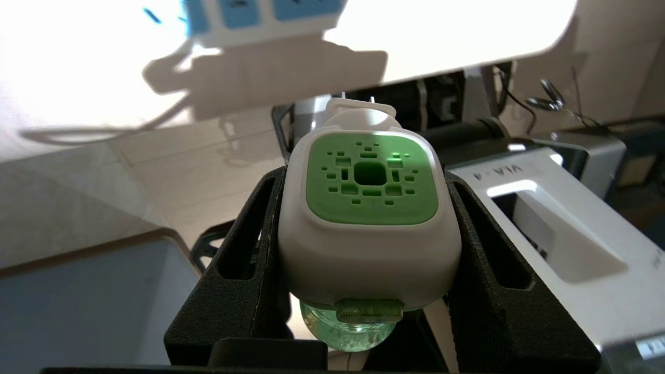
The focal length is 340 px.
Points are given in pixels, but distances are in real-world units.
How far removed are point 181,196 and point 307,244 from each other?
1271 mm

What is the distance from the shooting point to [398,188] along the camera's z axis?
0.09m

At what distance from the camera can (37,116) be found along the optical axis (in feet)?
0.69

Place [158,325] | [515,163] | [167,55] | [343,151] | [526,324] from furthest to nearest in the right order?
[158,325] → [515,163] → [167,55] → [343,151] → [526,324]

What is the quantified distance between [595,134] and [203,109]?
0.49 meters

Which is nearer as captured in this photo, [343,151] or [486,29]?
[343,151]

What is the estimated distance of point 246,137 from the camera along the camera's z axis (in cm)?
111.7

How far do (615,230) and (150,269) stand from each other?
1274 millimetres

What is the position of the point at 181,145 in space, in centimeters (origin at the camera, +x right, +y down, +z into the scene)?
(-49.4, -14.4, 110.2)

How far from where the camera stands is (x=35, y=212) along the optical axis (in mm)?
1187

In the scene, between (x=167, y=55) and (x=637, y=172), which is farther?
(x=637, y=172)

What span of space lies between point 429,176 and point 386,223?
0.063ft

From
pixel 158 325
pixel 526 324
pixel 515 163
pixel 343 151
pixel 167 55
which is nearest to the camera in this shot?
pixel 526 324

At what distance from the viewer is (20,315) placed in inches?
44.70

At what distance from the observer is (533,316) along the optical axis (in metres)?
0.06

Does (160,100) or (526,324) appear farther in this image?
(160,100)

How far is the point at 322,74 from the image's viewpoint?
22.1 cm

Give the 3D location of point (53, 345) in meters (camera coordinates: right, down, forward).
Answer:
(-0.864, 0.484, 1.040)

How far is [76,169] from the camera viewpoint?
1.10 m

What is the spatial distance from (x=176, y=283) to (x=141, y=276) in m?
0.15

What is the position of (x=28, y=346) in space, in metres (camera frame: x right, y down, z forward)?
(-0.950, 0.490, 1.050)

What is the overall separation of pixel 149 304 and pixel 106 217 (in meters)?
0.40

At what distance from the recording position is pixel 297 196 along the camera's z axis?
0.274 ft
